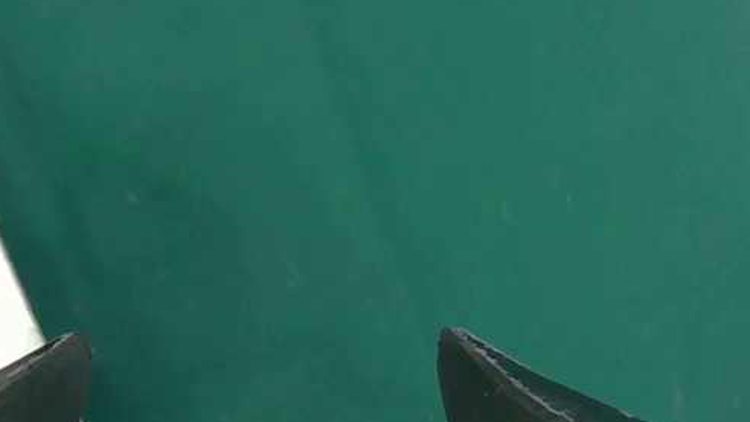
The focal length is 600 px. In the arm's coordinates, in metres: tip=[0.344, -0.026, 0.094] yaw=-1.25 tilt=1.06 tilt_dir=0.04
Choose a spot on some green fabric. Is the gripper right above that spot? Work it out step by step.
Green fabric: pixel (291, 124)
Going straight down, the gripper lands at: (172, 338)
Error right in the image ≈ 0.048 m
Error up in the image ≈ 0.090 m
Image right, in the arm's axes = (cos(yaw), sin(yaw)) = (cos(-1.25), sin(-1.25)) = (0.315, -0.949)
Image up, in the arm's axes = (-sin(yaw), cos(yaw)) = (0.949, 0.315)
Move = error right × image right + error up × image up = 0.048 × (0.315, -0.949) + 0.090 × (0.949, 0.315) = (0.101, -0.017) m
Target = tip + move = (0.344, -0.026) + (0.101, -0.017) = (0.445, -0.043) m
Length of the move = √(0.101² + (-0.017)²) = 0.102 m
Lined up (within 0.02 m)? 0.102 ≥ 0.02, so no
